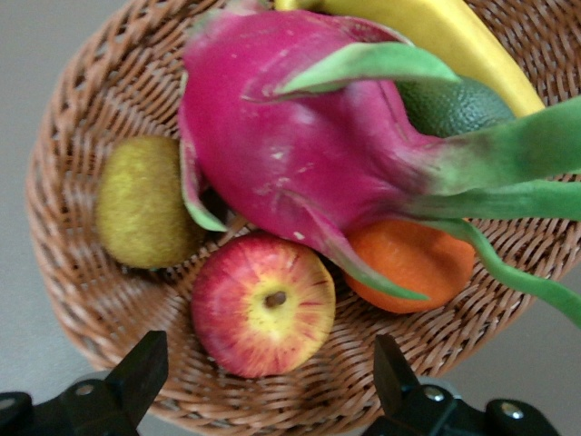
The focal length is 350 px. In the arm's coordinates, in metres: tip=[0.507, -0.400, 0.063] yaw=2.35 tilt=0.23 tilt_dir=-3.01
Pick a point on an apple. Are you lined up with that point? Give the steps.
Apple: pixel (263, 305)
Where the gripper would land: (271, 355)
Offset right in the image ≈ -0.004 m
Offset up in the image ≈ 0.023 m
Image right, in the arm's axes = (cos(yaw), sin(yaw)) = (cos(2.35), sin(2.35)) = (-0.703, 0.711)
Image up, in the arm's axes = (-sin(yaw), cos(yaw)) = (-0.711, -0.703)
Move = offset right × image right + offset up × image up = -0.004 × (-0.703, 0.711) + 0.023 × (-0.711, -0.703) = (-0.014, -0.019) m
Goal = tip + move = (0.507, -0.400) + (-0.014, -0.019) = (0.493, -0.419) m
Length of the move = √((-0.014)² + (-0.019)²) = 0.024 m
Lined up (within 0.02 m)? 0.024 ≥ 0.02, so no
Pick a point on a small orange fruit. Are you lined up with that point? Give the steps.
Small orange fruit: pixel (414, 263)
Where the gripper would land: (271, 355)
Offset right in the image ≈ 0.068 m
Offset up in the image ≈ 0.041 m
Image right, in the arm's axes = (cos(yaw), sin(yaw)) = (cos(2.35), sin(2.35)) = (-0.703, 0.711)
Image up, in the arm's axes = (-sin(yaw), cos(yaw)) = (-0.711, -0.703)
Move = offset right × image right + offset up × image up = 0.068 × (-0.703, 0.711) + 0.041 × (-0.711, -0.703) = (-0.077, 0.020) m
Goal = tip + move = (0.507, -0.400) + (-0.077, 0.020) = (0.430, -0.380) m
Length of the move = √((-0.077)² + 0.020²) = 0.080 m
Lined up (within 0.02 m)? 0.080 ≥ 0.02, so no
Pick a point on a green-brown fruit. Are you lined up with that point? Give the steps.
Green-brown fruit: pixel (144, 201)
Where the gripper would land: (271, 355)
Offset right in the image ≈ -0.058 m
Offset up in the image ≈ 0.072 m
Image right, in the arm's axes = (cos(yaw), sin(yaw)) = (cos(2.35), sin(2.35)) = (-0.703, 0.711)
Image up, in the arm's axes = (-sin(yaw), cos(yaw)) = (-0.711, -0.703)
Move = offset right × image right + offset up × image up = -0.058 × (-0.703, 0.711) + 0.072 × (-0.711, -0.703) = (-0.010, -0.092) m
Goal = tip + move = (0.507, -0.400) + (-0.010, -0.092) = (0.497, -0.492) m
Length of the move = √((-0.010)² + (-0.092)²) = 0.093 m
Lined up (within 0.02 m)? 0.093 ≥ 0.02, so no
